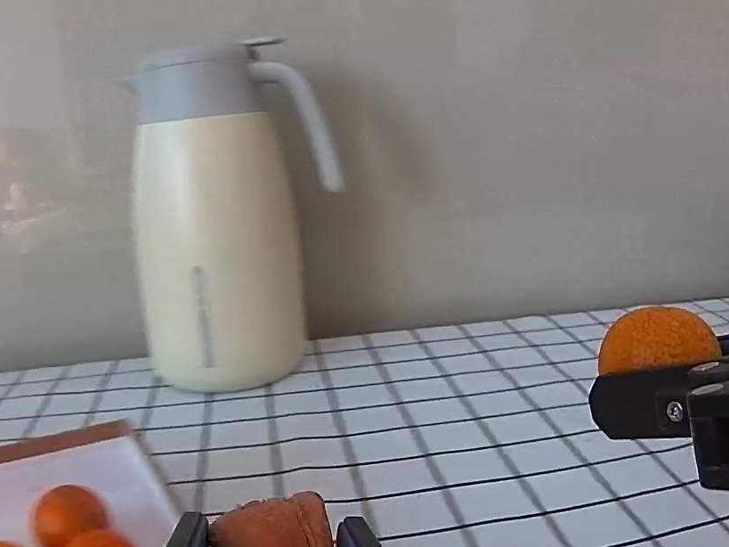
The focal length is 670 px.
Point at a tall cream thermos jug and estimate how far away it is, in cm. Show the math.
Pixel: (213, 208)
Edge pixels: (227, 44), (251, 386)
Size in pixels = sqrt((251 - 227)^2 + (386 - 44)^2) = 343 px
True size: about 27.1 cm
Depth = focal length * true size / size in pixels = 670 * 27.1 / 343 = 52.9 cm
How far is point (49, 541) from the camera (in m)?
0.32
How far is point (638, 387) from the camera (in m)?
0.16
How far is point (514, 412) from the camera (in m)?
0.46
